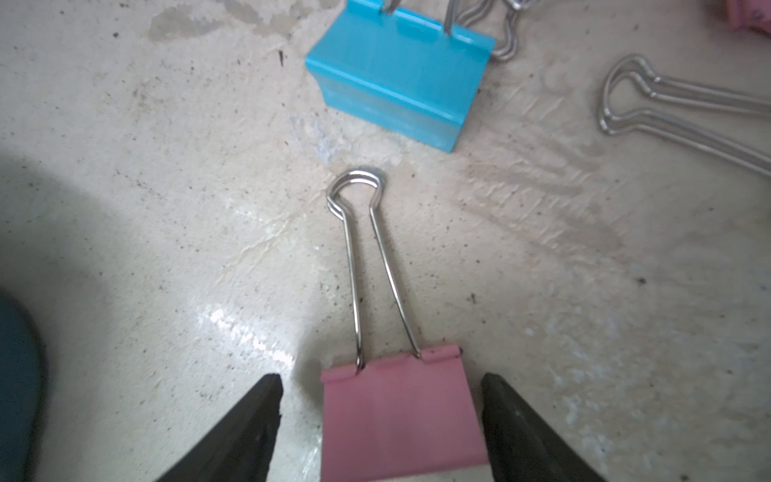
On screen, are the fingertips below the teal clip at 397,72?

Yes

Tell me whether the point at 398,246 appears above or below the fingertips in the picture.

Above

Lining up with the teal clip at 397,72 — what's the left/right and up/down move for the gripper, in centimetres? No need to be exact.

0 cm right and 9 cm up

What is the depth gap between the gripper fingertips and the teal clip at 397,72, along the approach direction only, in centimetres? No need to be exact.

Roughly 3 cm

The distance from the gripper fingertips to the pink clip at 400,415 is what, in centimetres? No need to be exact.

Roughly 1 cm

